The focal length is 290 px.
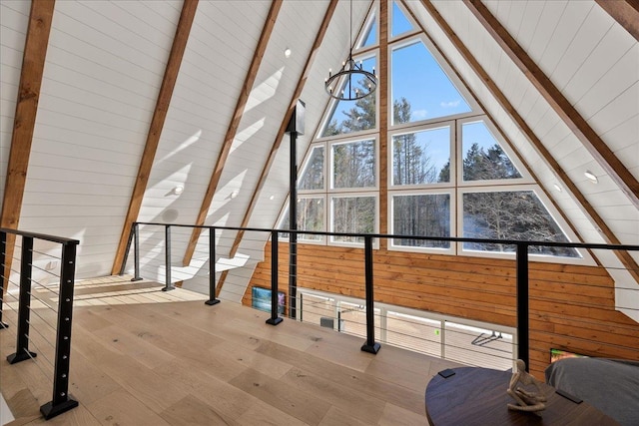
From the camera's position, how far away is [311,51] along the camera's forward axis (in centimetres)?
448

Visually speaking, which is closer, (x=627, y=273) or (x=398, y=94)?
(x=627, y=273)

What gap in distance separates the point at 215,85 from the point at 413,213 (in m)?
3.74

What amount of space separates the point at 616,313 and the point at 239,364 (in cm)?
495

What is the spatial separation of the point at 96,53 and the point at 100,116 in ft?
1.83

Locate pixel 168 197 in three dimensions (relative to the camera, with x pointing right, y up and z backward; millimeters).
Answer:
(-2107, 223, -3977)

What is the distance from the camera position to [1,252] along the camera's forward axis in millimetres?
2080

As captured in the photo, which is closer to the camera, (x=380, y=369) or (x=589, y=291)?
(x=380, y=369)

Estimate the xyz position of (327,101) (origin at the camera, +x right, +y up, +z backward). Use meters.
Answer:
(0.18, 2.32, -5.92)

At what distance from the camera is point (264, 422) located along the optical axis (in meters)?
1.32

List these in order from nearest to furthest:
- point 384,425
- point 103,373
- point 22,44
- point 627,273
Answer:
point 384,425 < point 103,373 < point 22,44 < point 627,273

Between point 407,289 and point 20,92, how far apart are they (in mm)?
5383

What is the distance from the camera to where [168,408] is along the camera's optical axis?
4.65ft

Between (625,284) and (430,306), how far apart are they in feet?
7.96

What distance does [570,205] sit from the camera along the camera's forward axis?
3.54 metres

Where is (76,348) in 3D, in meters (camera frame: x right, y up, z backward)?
(-1.75, -0.98, -2.06)

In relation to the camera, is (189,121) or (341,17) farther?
(341,17)

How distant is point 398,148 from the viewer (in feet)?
17.4

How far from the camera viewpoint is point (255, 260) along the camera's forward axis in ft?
22.1

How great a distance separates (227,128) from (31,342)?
9.80 ft

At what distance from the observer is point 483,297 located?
4.52 m

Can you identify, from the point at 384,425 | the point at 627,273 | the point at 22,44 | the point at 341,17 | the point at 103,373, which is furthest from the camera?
the point at 341,17

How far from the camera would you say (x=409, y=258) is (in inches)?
201
